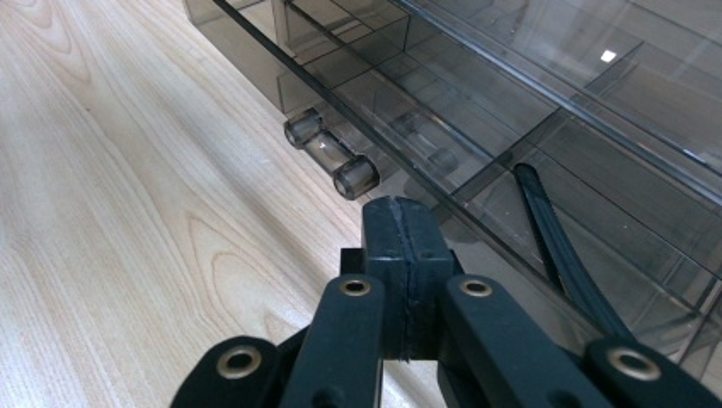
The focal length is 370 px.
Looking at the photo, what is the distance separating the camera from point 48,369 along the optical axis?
0.160 meters

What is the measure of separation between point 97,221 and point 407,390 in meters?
0.181

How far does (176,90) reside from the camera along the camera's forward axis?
0.252 m

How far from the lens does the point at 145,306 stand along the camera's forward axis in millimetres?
175

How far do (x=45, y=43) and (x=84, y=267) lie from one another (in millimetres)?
201

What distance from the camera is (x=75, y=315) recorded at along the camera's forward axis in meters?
0.172

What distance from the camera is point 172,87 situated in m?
0.254

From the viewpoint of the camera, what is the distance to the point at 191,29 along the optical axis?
0.945 ft

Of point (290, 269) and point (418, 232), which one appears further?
point (290, 269)

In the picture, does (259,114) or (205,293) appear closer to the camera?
(205,293)

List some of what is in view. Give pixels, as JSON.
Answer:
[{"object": "drawer knob", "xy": [331, 155]}]

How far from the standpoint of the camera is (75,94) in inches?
9.75

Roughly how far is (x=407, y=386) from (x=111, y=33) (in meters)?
0.324

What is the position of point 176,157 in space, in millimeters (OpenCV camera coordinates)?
(-111, -28, 223)

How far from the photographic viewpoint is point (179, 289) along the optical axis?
0.590 ft

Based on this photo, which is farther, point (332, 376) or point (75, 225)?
point (75, 225)

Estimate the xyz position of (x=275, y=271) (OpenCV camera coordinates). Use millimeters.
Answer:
(-43, 34, 187)
